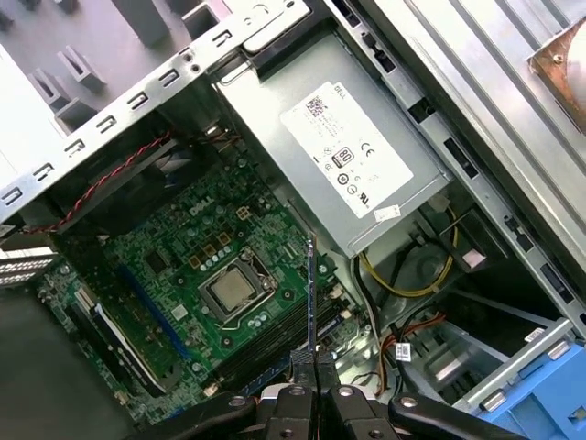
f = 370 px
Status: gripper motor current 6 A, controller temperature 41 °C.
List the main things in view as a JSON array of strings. ["computer case", "power supply", "motherboard", "processor", "memory slots", "fan", "cables", "blue plastic part", "black gripper"]
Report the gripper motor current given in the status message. The gripper motor current is 6 A.
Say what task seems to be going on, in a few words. Working on a desktop computer's internals
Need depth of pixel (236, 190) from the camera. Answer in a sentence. The distance from the camera to pixel (236, 190) is 36.0 cm.
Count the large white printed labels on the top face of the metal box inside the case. One
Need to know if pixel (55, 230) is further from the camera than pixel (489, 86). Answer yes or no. no
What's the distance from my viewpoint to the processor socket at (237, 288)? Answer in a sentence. In this image, the depth of the processor socket at (237, 288) is roughly 35.1 cm.
